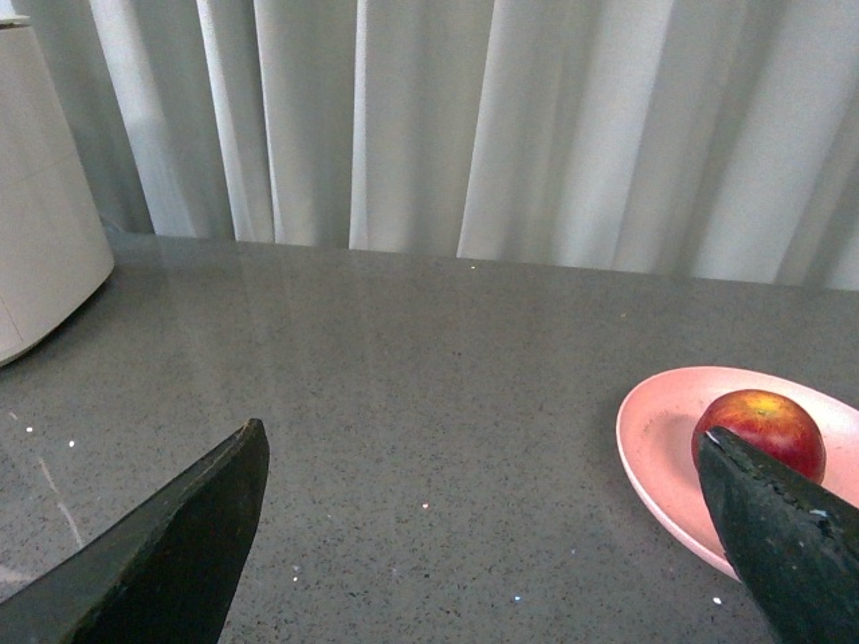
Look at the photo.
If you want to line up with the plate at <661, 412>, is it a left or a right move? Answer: right
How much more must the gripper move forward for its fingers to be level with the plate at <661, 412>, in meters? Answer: 0.286
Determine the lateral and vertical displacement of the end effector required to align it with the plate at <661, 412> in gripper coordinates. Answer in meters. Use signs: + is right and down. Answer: 0.193, 0.224
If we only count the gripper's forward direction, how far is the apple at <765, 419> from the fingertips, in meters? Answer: 0.202
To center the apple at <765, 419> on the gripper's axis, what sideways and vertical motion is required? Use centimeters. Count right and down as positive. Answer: 21.9, 16.2
